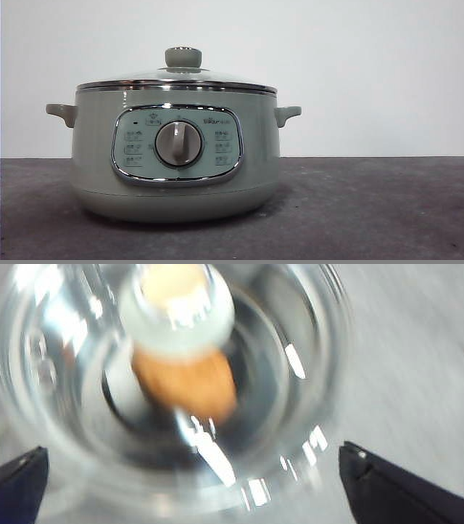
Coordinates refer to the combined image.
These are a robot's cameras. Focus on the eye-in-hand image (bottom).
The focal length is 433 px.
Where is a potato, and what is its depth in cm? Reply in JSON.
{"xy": [186, 383], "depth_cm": 33.7}
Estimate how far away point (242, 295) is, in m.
0.383
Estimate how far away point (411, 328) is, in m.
0.447
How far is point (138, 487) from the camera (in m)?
0.265
